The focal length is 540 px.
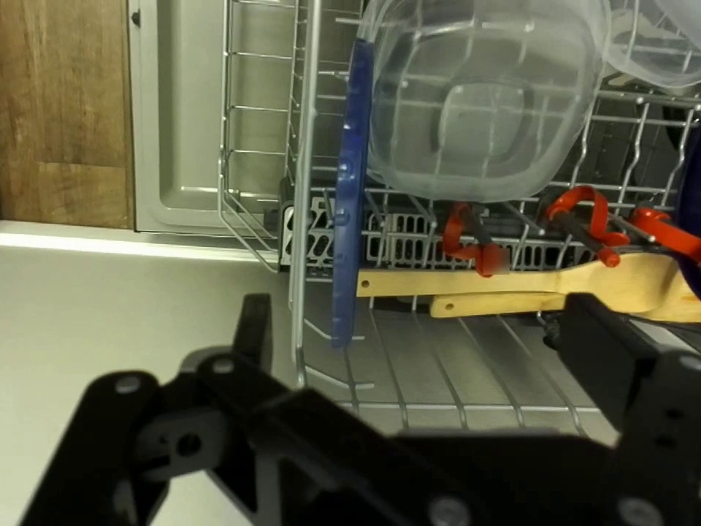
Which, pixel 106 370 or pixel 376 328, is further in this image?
pixel 106 370

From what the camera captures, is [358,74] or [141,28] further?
[141,28]

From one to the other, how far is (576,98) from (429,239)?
15.5 cm

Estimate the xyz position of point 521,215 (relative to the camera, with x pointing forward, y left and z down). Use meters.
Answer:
(0.469, -0.146, -0.040)

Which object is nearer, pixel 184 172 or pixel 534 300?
pixel 534 300

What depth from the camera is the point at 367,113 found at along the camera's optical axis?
266 millimetres

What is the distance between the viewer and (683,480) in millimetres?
78

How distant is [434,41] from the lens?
339mm

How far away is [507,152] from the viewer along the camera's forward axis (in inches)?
14.80

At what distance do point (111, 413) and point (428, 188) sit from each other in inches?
12.87

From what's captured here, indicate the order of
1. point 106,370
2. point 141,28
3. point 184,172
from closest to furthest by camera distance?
point 106,370, point 141,28, point 184,172

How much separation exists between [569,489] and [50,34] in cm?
98.6

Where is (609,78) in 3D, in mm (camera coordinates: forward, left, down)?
(429, -200, -143)

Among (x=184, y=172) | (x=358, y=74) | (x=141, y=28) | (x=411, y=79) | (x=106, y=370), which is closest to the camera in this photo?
(x=358, y=74)

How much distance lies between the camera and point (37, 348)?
0.61m

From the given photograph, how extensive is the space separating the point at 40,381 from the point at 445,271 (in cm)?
43.6

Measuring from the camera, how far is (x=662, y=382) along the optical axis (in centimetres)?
11.1

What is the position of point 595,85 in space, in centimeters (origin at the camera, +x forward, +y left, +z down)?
(35.6, -15.7, -11.4)

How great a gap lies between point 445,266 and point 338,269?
225mm

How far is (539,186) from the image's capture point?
39.5 cm

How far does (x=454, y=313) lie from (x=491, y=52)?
23.2cm

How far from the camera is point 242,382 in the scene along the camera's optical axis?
4.29 inches

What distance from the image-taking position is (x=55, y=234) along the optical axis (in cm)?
89.7
